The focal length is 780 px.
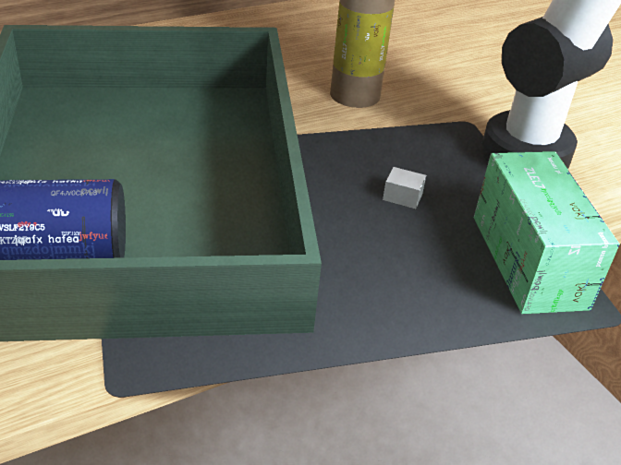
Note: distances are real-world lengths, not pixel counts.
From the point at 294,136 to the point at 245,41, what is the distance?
219 millimetres

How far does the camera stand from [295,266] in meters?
0.577

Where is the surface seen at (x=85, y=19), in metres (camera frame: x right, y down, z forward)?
(-0.313, -0.297, 1.074)

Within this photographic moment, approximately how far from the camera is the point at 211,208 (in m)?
0.735

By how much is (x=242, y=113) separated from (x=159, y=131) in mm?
98

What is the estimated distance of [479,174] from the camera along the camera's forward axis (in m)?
0.817

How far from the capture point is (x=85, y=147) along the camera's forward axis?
0.798 m

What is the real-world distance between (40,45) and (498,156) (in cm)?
50.9

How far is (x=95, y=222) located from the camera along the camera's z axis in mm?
612

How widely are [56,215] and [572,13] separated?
1.587ft

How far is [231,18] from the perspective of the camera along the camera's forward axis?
1.068m

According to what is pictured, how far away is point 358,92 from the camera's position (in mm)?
894

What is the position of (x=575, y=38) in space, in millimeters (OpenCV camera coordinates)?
(242, -178, 724)

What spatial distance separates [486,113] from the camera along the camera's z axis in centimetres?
91.8

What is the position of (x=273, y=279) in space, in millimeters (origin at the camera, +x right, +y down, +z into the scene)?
(-28, 35, 583)

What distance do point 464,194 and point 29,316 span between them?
43.4 cm

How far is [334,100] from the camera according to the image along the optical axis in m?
0.916
